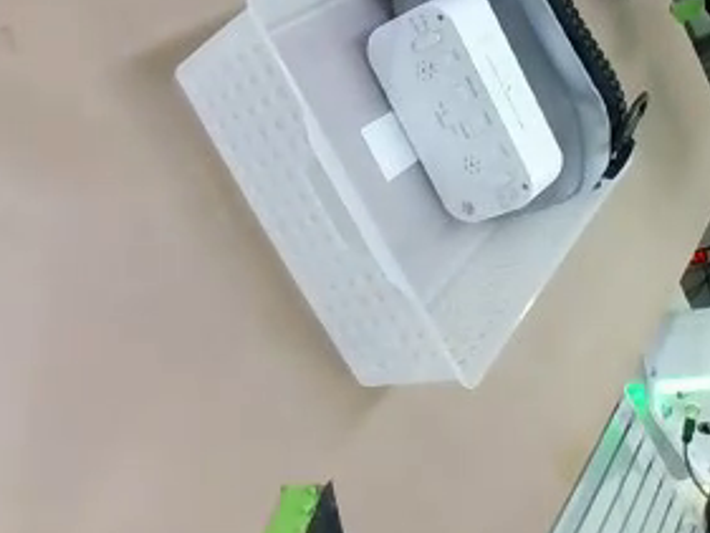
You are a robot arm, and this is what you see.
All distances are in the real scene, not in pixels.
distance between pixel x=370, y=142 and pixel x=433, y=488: 208 millimetres
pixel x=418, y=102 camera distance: 555 millimetres
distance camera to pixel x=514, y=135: 532 millimetres
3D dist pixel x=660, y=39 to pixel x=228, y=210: 672 millimetres
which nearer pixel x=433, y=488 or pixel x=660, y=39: Pixel x=433, y=488
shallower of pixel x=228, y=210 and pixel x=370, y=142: Pixel x=228, y=210
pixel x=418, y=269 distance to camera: 551 millimetres
